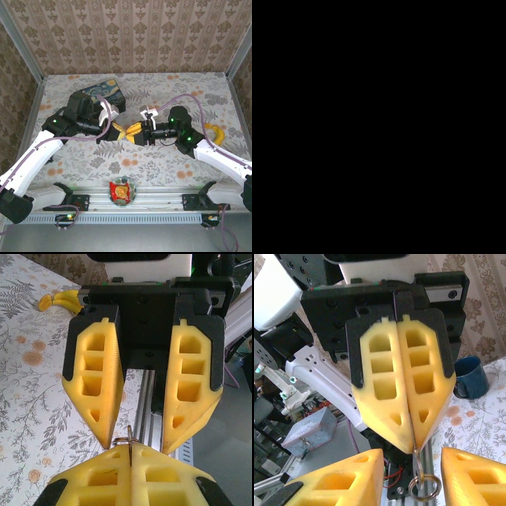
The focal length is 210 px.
[request] In the wrist cam, what up/down offset separates the end effector's pointing axis from the key located at (412,428) (millimeters)?
[reply] up: 13
[request] The key located at (412,428): how far in front of the fingers, along the direction the hand points (millimeters)? Digits only.
[reply] 5
